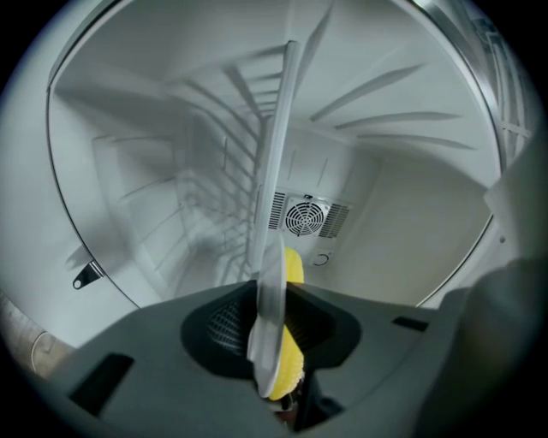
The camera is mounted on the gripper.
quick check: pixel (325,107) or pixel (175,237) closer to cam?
The closer one is pixel (325,107).
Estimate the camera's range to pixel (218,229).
Its depth is about 29.3 cm.
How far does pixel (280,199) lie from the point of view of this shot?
Maybe 25.2 cm.
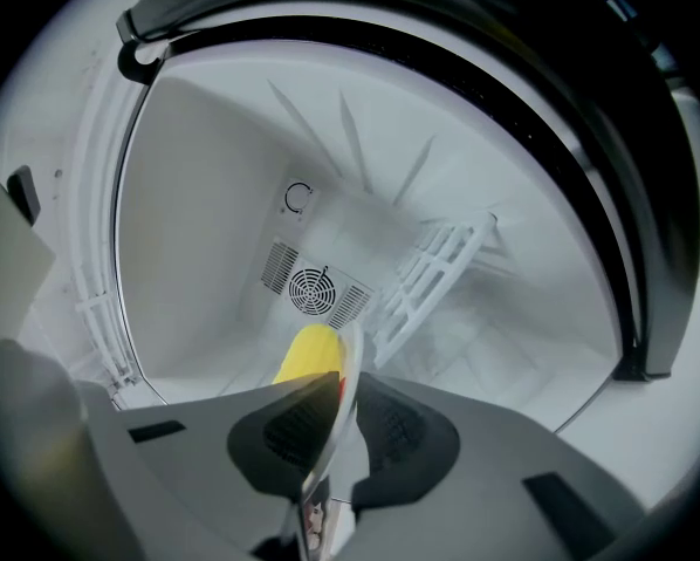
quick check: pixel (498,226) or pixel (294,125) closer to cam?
The closer one is pixel (498,226).
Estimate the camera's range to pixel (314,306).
Its depth is about 28.5 cm.
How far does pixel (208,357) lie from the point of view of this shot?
Maybe 24.3 cm.
